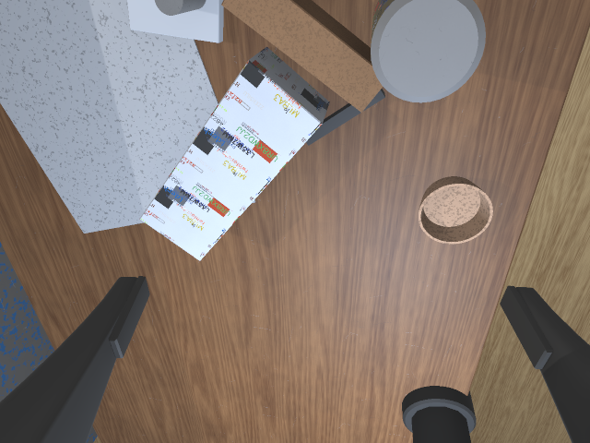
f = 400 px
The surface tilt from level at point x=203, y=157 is 0°.
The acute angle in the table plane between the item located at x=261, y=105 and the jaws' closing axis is 53°.
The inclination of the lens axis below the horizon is 56°.
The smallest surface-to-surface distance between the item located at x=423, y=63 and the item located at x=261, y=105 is 59 millimeters.
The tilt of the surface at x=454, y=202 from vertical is 90°.
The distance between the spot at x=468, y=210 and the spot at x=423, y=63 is 212 millimeters.
